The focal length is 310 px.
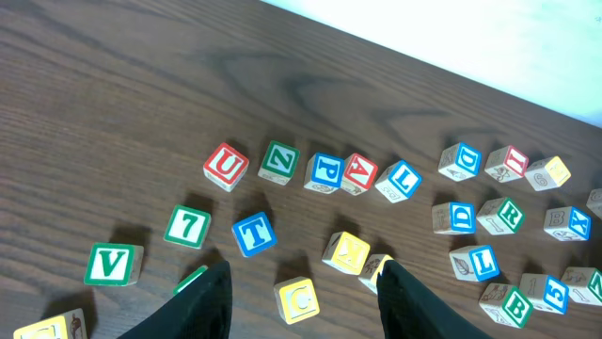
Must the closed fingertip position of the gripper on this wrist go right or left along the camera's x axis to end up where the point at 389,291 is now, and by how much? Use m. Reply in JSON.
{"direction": "right", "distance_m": 0.025}

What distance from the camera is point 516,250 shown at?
362 millimetres

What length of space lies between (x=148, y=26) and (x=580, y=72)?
0.513 m

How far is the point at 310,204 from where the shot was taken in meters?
0.314

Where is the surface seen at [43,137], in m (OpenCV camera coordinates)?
(-0.231, -0.029, 0.269)

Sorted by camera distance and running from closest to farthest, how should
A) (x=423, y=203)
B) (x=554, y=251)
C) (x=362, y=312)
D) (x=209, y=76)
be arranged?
(x=362, y=312), (x=209, y=76), (x=423, y=203), (x=554, y=251)

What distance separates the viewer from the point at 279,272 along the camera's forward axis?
0.288m

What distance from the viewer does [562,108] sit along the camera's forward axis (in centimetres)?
44.1

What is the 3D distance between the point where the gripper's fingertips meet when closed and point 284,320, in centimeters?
21.0

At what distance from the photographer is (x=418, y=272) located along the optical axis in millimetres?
323

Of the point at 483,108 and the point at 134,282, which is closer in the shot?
the point at 134,282

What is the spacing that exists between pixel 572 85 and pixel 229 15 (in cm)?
44.5

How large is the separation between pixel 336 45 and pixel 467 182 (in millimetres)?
232

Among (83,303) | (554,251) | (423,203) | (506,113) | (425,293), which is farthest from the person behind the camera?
(506,113)

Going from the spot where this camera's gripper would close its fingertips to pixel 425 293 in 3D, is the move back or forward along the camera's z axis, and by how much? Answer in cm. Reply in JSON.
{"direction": "back", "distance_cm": 2.4}

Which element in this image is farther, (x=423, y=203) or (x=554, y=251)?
(x=554, y=251)

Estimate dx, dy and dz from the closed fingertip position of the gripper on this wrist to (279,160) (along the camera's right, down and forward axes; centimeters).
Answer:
(-2.1, -4.2, 19.1)

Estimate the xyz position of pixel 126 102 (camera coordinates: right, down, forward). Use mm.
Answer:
(-172, -66, 295)

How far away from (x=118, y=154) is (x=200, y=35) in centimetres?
15.6

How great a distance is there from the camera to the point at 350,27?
381 millimetres

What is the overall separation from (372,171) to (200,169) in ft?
0.552

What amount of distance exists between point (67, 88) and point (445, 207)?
394 millimetres

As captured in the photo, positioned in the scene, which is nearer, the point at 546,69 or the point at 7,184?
the point at 7,184

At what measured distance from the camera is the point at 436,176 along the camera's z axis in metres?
0.361

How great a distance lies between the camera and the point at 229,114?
318 millimetres

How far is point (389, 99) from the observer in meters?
0.375

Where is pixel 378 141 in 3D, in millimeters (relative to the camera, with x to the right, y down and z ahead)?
(87, -33, 354)
